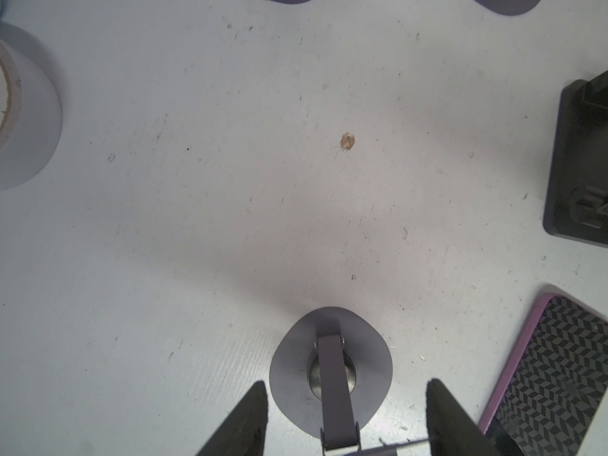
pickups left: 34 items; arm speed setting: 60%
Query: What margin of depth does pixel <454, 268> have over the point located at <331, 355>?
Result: 0.025 m
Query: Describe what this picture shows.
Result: A gripper reaches over a scuffed pale surface towards a grey rounded base with a dark bar above it, with a white cylindrical object, a black object and a flat checker-patterned item with a pinkish-purple edge around the sides.
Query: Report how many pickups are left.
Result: 34 items
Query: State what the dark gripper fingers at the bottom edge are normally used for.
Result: Grasping and holding objects
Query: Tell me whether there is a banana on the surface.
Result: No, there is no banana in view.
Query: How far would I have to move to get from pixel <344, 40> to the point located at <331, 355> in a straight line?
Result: 0.213 m
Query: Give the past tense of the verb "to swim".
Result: Swam
